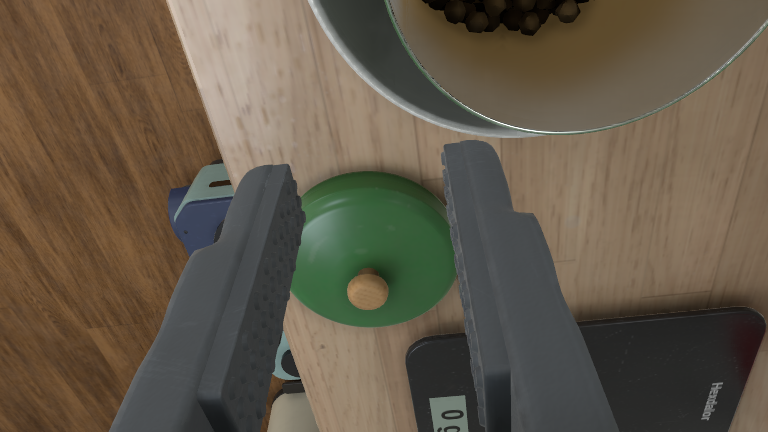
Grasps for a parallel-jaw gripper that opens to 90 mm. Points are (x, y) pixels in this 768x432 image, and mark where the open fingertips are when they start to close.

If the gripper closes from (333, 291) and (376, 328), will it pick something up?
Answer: No

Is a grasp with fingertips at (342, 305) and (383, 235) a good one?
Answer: Yes

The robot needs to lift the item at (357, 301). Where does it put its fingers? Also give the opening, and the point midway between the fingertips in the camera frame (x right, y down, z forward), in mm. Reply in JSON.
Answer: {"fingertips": [[327, 274], [408, 275]], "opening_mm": 43, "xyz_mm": [-8, 31, 291]}

